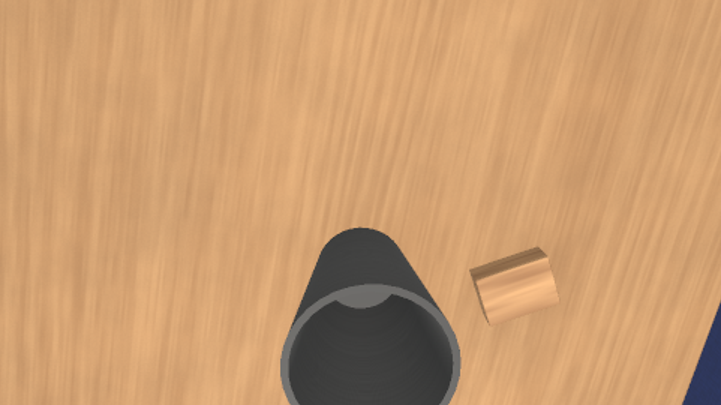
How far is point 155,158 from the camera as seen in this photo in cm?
31.2

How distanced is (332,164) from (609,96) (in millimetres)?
146

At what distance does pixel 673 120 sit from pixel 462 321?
0.505 ft

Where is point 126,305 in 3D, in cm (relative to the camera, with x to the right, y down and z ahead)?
(-12.7, 5.6, 33.1)

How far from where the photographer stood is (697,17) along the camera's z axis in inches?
11.99

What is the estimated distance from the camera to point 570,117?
0.315 meters

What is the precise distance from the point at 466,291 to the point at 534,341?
5.1cm

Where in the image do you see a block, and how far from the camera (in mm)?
(514,285), 318 mm

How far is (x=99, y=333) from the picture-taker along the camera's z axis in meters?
0.335

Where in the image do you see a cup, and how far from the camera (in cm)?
(367,345), 29.8 cm

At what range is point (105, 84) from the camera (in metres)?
0.303

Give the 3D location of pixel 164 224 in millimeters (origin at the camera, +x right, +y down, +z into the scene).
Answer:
(-103, 12, 321)

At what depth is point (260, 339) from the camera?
33.9 cm

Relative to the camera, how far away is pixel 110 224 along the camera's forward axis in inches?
12.60

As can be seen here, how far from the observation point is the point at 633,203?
32.7cm

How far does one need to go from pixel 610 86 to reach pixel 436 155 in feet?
0.310
